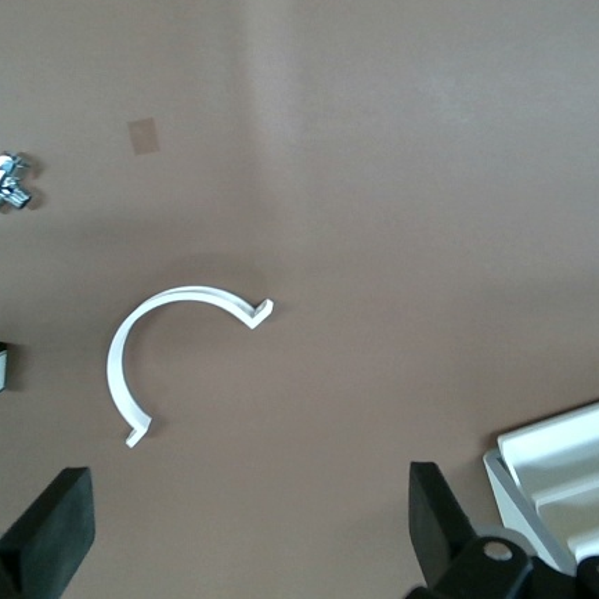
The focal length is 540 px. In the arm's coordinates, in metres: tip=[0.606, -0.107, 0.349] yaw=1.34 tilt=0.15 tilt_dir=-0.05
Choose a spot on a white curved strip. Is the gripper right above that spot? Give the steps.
White curved strip: at (118, 342)
Spot straight below the gripper: (266, 251)
Error right in the image ≈ -0.144 m
Error up in the image ≈ -0.082 m
Image right, in the arm's axes = (cos(yaw), sin(yaw)) = (cos(1.34), sin(1.34)) = (0.229, 0.973)
Image up, in the arm's axes = (-sin(yaw), cos(yaw)) = (-0.973, 0.229)
Move = error right · image right + error up · image up = -0.144 · (0.229, 0.973) + (-0.082) · (-0.973, 0.229) = (0.047, -0.159) m
New position = tip + move = (0.606, -0.107) + (0.047, -0.159) = (0.653, -0.266) m
Distance to move = √(0.047² + (-0.159)²) = 0.166 m
Lined up (within 0.02 m)? 0.166 ≥ 0.02, so no
